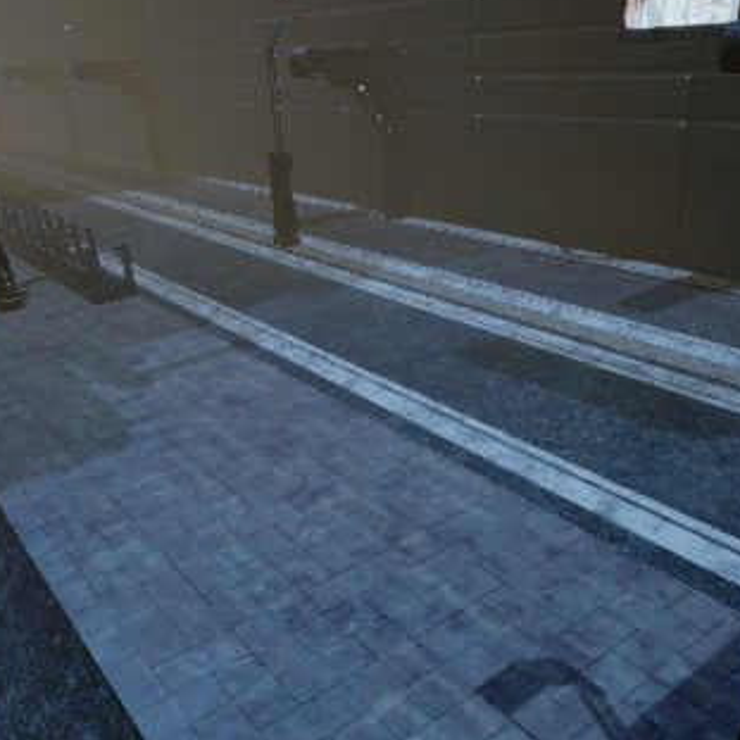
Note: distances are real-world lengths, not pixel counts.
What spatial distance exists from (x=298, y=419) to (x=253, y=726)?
5.71 metres

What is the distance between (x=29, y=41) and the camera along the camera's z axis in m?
49.5

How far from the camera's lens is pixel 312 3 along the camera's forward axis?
83.9ft

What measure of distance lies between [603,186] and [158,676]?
15.8m

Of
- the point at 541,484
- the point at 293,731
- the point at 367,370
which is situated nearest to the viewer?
the point at 293,731

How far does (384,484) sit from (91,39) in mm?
40456

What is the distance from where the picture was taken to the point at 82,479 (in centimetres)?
1001

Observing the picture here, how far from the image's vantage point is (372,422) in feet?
36.7

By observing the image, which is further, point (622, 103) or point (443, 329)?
point (622, 103)

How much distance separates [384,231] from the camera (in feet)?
74.0

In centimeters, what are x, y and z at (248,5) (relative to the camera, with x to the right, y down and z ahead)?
(-448, -1318, 2867)

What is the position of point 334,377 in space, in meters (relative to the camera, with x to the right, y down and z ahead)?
(-0.61, 0.16, 12.80)

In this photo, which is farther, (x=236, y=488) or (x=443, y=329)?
(x=443, y=329)

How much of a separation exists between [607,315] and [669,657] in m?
9.24

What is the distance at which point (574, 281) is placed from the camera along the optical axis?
1703cm

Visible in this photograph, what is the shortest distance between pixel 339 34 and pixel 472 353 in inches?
603

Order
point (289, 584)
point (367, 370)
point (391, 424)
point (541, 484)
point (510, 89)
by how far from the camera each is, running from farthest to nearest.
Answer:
point (510, 89)
point (367, 370)
point (391, 424)
point (541, 484)
point (289, 584)

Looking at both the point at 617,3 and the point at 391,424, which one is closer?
the point at 391,424

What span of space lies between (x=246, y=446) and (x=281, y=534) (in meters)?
2.31

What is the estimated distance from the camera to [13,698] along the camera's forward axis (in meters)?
7.54

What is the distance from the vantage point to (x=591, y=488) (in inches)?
363

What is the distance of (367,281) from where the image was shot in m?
17.9

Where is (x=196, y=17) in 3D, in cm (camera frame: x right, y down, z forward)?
(-712, -1420, 3185)
